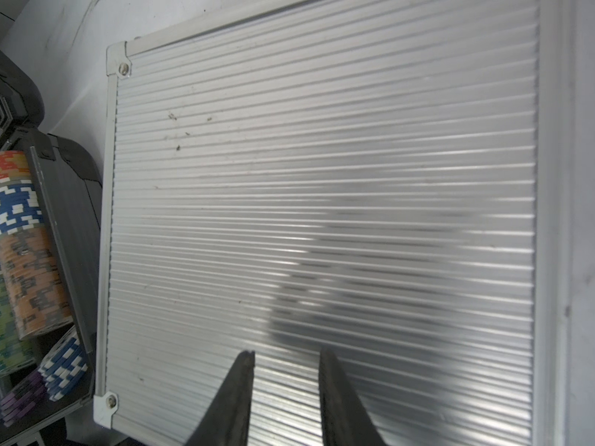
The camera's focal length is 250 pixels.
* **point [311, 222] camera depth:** 103 mm.
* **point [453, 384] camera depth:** 85 mm.
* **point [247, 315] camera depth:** 111 mm.
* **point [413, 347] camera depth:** 89 mm.
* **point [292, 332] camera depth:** 103 mm.
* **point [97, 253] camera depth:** 198 mm.
